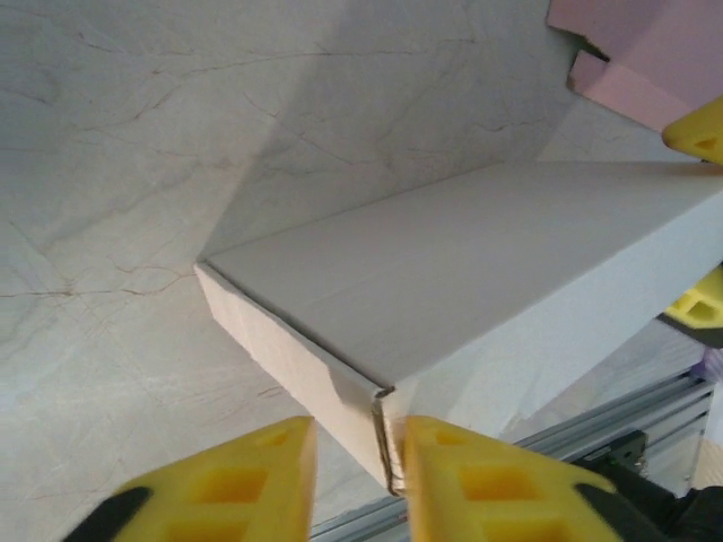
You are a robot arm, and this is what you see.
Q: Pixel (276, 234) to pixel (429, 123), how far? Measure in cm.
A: approx 10.7 centimetres
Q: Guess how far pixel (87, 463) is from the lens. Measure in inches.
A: Roughly 7.1 inches from the viewpoint.
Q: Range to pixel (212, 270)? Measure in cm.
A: 17.8 centimetres.
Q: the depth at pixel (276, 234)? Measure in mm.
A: Close to 206 millimetres.
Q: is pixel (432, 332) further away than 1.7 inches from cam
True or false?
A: true
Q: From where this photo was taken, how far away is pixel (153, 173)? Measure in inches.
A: Roughly 6.8 inches from the viewpoint.
